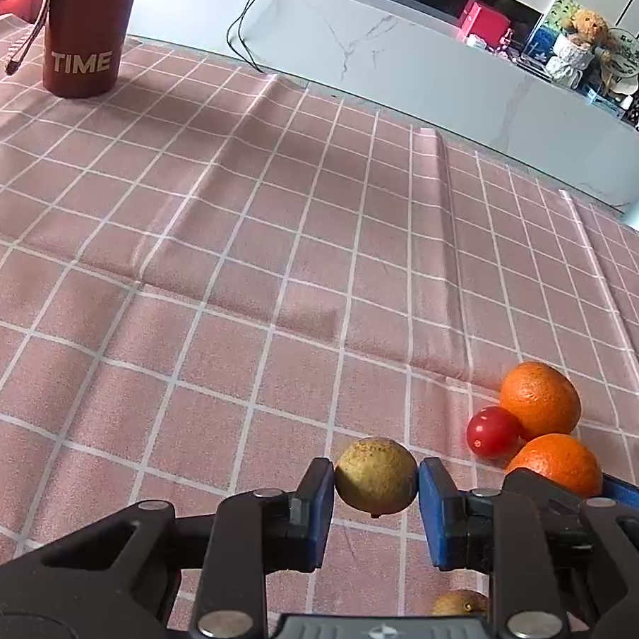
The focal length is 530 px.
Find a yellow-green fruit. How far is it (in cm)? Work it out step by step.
Position in the image: (377, 472)
Opposite edges: (375, 438), (375, 517)
Apparent size = 517 - 438 = 79 px
Physical size: about 2.3 cm
Distance = focal length * physical size / apparent size = 530 * 2.3 / 79 = 15.4 cm
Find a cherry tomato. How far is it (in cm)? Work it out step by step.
Position in the image: (494, 430)
Opposite edges: (493, 406), (493, 457)
Apparent size = 457 - 406 = 51 px
Physical size: about 2.6 cm
Distance = focal length * physical size / apparent size = 530 * 2.6 / 51 = 27.0 cm
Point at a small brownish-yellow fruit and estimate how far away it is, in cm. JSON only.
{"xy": [459, 602], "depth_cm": 18.8}
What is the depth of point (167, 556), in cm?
8.4
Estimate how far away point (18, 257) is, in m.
0.231
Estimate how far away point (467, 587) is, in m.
0.217
